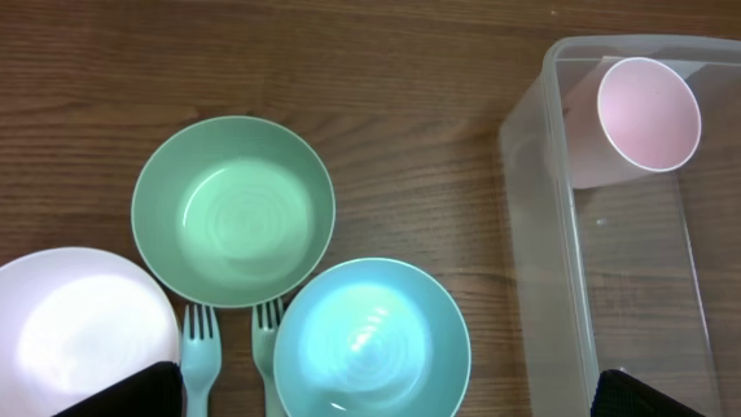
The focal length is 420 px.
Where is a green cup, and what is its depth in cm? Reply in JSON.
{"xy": [235, 209], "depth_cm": 29.9}
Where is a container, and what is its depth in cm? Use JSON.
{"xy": [657, 258], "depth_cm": 34.9}
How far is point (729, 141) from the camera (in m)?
0.319
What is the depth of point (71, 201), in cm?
28.5
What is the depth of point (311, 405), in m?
0.267
